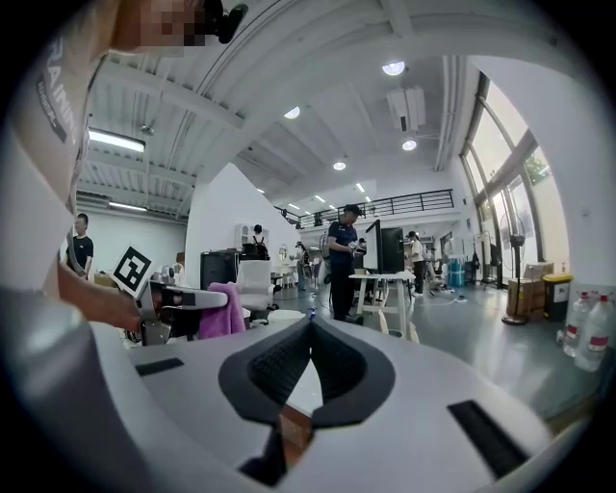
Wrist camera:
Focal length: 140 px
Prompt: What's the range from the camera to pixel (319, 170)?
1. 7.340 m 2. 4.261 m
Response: 1.

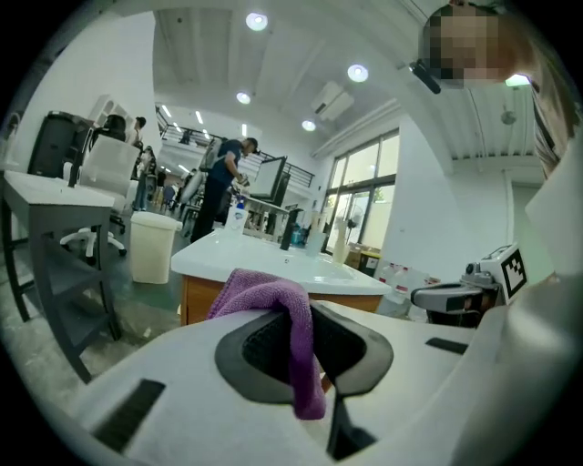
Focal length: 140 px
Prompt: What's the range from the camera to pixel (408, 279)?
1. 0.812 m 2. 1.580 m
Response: 2.

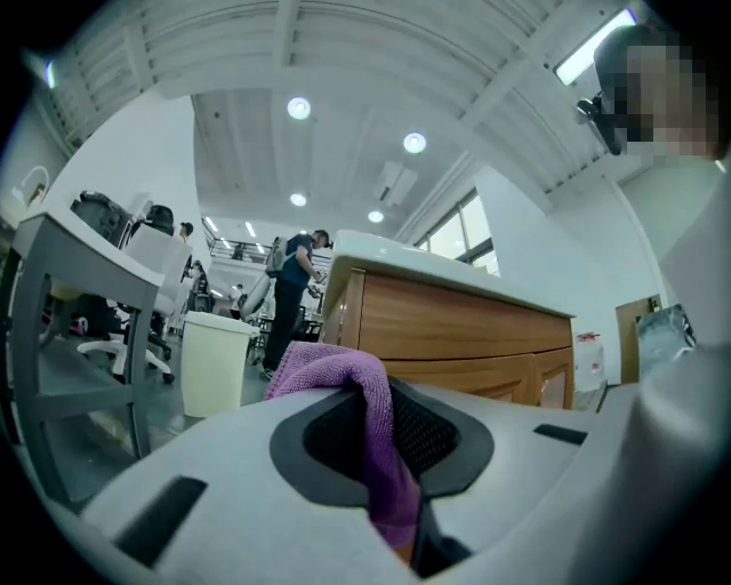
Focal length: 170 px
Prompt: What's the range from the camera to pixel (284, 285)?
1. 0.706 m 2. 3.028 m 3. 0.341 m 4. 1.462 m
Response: 4.

